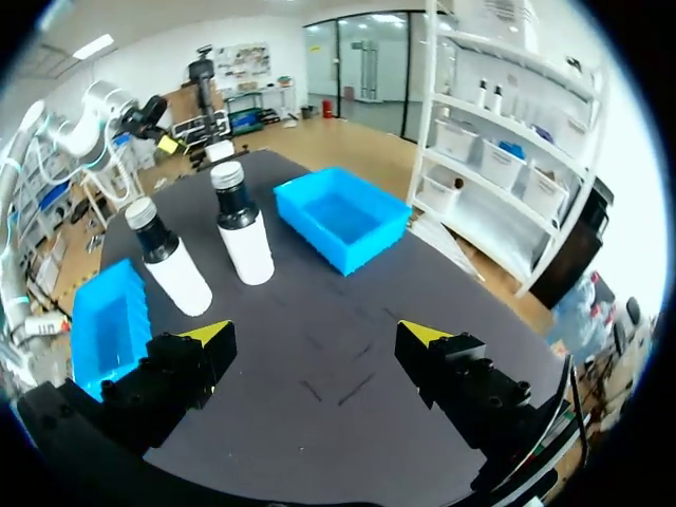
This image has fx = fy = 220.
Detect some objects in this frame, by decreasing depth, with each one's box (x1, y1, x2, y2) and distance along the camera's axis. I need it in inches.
red fire extinguisher: [322, 99, 334, 118]; 152.4 in
white metal shelf: [413, 196, 532, 283]; 54.7 in
white storage basket: [418, 167, 462, 215]; 54.7 in
white metal shelf: [425, 148, 559, 237]; 45.3 in
white storage basket: [435, 119, 478, 162]; 44.2 in
white storage basket: [480, 139, 524, 191]; 35.9 in
blue plastic bin: [275, 167, 412, 276]; 18.5 in
black and white bottle: [210, 161, 275, 285]; 10.6 in
black and white bottle: [125, 196, 212, 317]; 8.7 in

